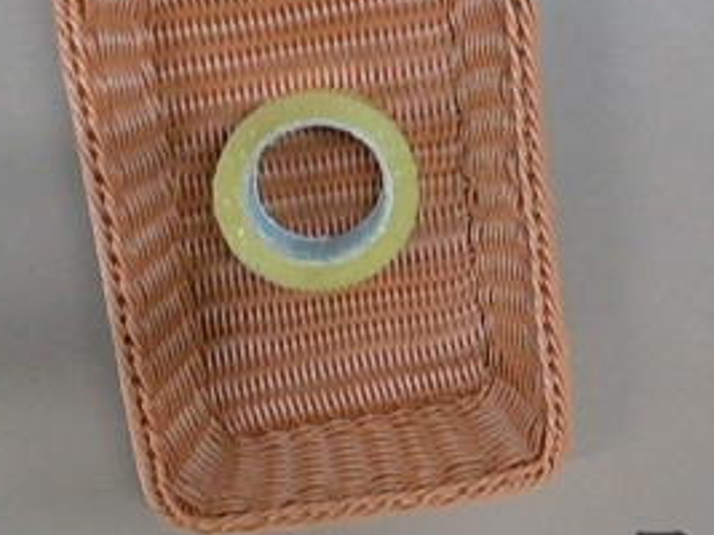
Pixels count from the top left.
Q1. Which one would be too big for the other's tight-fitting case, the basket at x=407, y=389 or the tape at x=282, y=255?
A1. the basket

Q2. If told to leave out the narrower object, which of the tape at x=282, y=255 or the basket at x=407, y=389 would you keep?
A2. the basket

